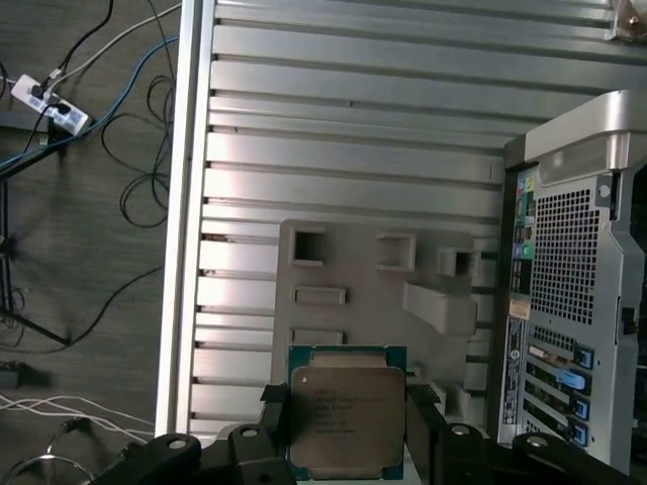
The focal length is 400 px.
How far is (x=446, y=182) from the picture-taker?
451 mm

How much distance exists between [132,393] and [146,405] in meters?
0.06

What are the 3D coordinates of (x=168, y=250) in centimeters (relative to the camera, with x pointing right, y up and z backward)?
(-16.9, -0.3, -43.5)

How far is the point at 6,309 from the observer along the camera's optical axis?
3.602 ft

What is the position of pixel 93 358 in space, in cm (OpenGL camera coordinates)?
(-71.2, -34.3, -122.7)

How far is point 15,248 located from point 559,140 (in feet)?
4.75

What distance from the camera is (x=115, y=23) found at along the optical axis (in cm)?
122.6

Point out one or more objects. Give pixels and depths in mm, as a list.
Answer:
- grey plastic tray (353, 272): 439 mm
- floor (82, 201): 1218 mm
- cpu (347, 417): 142 mm

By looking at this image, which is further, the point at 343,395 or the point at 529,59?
the point at 529,59

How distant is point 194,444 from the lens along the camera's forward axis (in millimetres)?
100

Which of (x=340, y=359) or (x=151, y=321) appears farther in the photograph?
(x=151, y=321)

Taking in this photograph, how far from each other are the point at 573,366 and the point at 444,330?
0.12 meters

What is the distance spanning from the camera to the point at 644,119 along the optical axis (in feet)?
0.94

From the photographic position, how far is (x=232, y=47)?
0.44 m

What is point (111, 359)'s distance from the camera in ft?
4.03

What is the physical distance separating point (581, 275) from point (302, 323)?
26.6 cm

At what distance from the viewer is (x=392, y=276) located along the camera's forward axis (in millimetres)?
441
